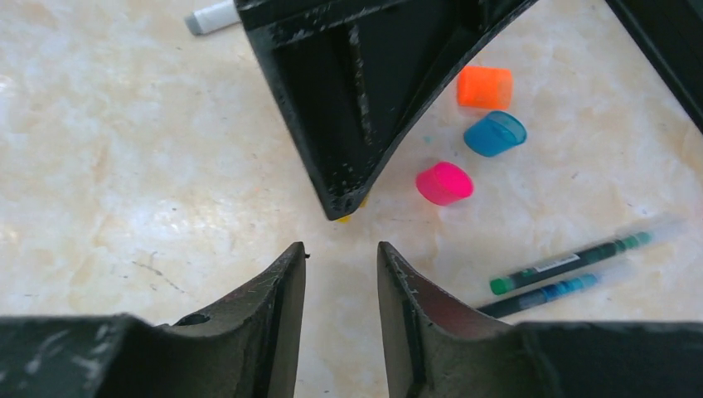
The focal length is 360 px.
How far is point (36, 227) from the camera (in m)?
0.19
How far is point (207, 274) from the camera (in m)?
0.20
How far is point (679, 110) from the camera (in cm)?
25.9
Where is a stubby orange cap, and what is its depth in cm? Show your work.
Location: (484, 86)
Endpoints: (458, 85), (511, 90)
Size in pixels = √((511 − 458)² + (90 − 85)²) = 53 px
Physical size ≈ 3.4 cm
Distance from the camera = focal length × physical size ÷ size in pixels = 360 × 3.4 ÷ 53 = 23.1 cm
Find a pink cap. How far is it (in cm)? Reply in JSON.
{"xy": [445, 186], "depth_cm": 19.5}
